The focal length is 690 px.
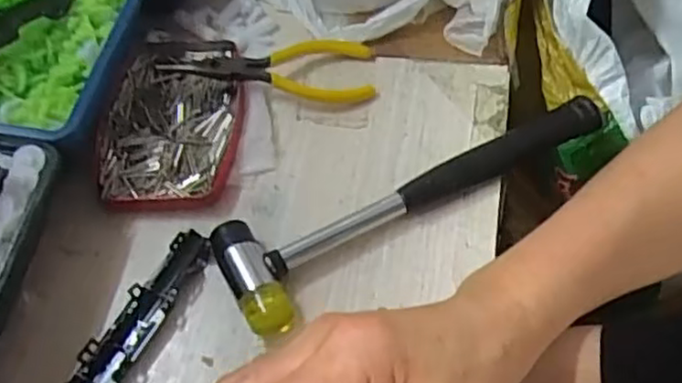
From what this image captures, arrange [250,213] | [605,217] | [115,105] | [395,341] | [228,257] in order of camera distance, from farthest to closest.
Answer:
[115,105], [250,213], [228,257], [605,217], [395,341]

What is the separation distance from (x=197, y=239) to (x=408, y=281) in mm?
118

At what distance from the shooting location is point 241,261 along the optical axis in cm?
35.3

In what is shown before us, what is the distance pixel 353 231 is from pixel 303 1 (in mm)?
173

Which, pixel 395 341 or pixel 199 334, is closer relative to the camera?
pixel 395 341

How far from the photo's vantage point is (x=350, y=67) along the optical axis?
1.438 ft

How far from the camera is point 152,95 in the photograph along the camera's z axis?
0.45 metres

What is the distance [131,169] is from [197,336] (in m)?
0.11

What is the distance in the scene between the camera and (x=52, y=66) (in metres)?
0.41

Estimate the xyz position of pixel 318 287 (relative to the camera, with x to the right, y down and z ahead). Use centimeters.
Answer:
(-1.2, 5.1, 36.6)

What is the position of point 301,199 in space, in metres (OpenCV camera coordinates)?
(-0.023, 0.005, 0.399)

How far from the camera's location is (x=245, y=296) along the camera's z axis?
34.4 centimetres

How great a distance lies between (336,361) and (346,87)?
0.798 feet

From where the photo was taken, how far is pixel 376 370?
8.57 inches

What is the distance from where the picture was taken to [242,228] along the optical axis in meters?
0.37

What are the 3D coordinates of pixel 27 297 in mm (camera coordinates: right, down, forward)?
(-166, 56, 376)

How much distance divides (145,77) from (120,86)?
0.058 feet

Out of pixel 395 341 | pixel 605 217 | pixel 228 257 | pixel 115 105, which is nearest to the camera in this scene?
pixel 395 341

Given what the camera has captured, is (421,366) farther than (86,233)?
No

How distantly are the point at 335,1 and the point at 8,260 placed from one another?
0.25 meters

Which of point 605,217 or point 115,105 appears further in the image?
point 115,105

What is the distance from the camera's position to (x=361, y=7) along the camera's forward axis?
45.2 cm

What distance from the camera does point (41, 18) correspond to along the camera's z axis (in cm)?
41.0
